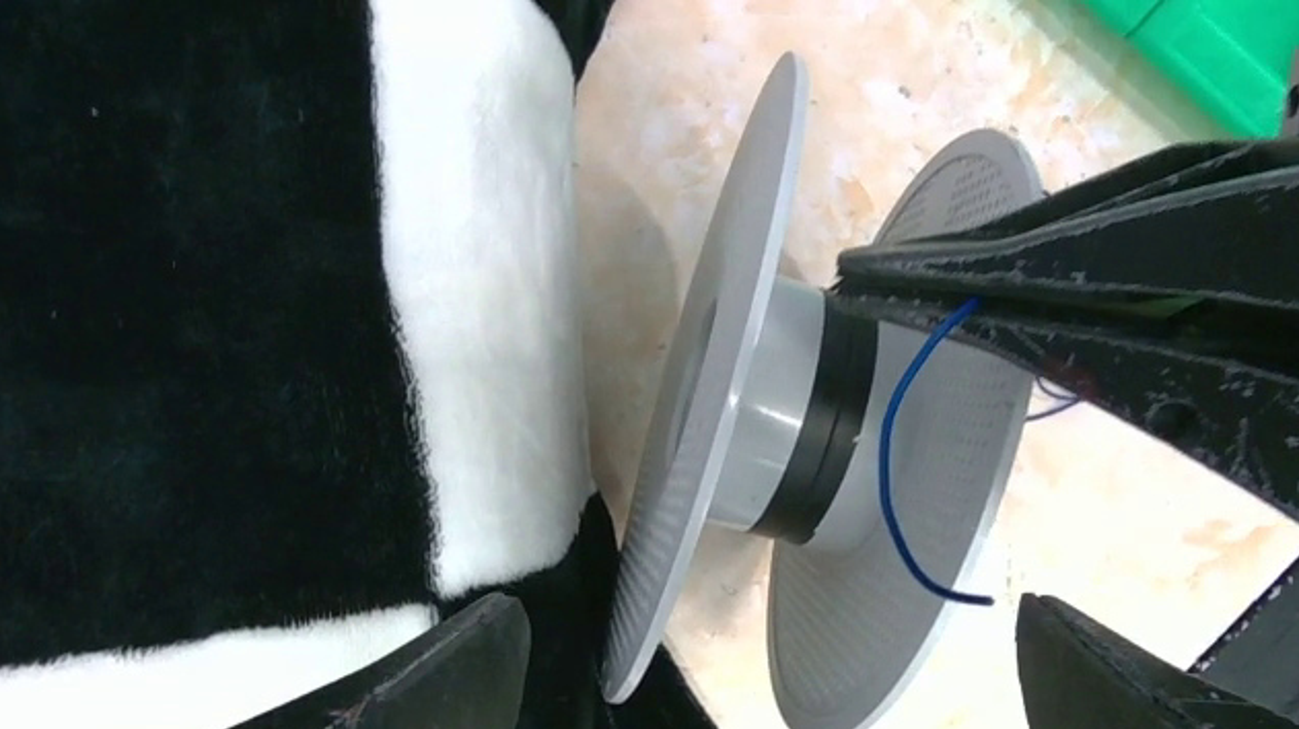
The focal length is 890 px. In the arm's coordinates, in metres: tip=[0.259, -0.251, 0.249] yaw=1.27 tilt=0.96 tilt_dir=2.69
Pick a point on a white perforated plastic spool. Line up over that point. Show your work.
White perforated plastic spool: pixel (855, 618)
Spot straight below the gripper: (650, 578)
Gap right in the picture ≈ 0.047 m
Gap up in the picture ≈ -0.009 m
Picture right, in the arm's axes = (cos(yaw), sin(yaw)) = (cos(1.27), sin(1.27)) = (0.296, 0.955)
Picture up, in the arm's axes = (-sin(yaw), cos(yaw)) = (-0.955, 0.296)
Move = gap right × picture right + gap up × picture up = 0.047 × (0.296, 0.955) + (-0.009) × (-0.955, 0.296) = (0.023, 0.042) m
New position = tip + move = (0.259, -0.251) + (0.023, 0.042) = (0.282, -0.209) m
Distance to move = √(0.023² + 0.042²) = 0.048 m
Already lined up (within 0.02 m)? 0.048 ≥ 0.02, so no
